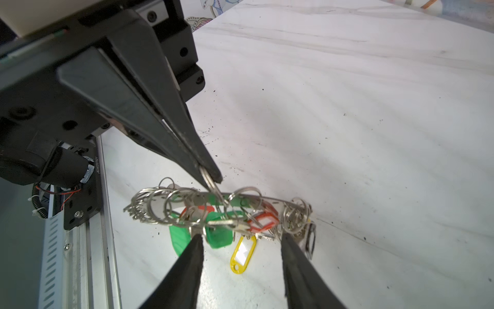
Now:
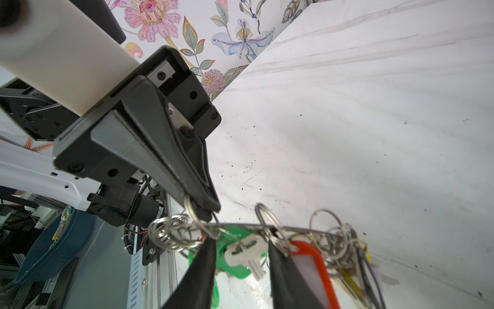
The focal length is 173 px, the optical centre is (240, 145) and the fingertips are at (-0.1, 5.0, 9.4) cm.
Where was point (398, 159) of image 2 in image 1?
[334, 142]
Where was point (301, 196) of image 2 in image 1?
[255, 165]
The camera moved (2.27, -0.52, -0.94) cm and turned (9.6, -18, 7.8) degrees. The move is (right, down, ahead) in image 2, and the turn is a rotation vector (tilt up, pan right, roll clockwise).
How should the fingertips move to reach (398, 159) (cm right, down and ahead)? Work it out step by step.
In image 1: (334, 142)
Lens distortion: small
Without the rotation = (334, 142) rotated by (-9.6, 18, -7.8) degrees = (424, 154)
Parallax in x = 424 - 398 = 26 px
Pixels from centre = 424 - 240 = 184 px
Depth = (focal length * move right - pixels from centre * move ahead) / parallax = (173 * 2.27 - 184 * (-0.94)) / 26 = (392.71 - (-172.96)) / 26 = 565.67 / 26 = 21.8 cm
Right of the camera: about 20.1 cm
Down from the camera: about 1.6 cm
Offset = (right, down, depth) - fingertips = (20.1, 1.6, 21.8) - (-0.1, 5.0, 9.4) = (20.2, -3.4, 12.4) cm
Between the fingers? no
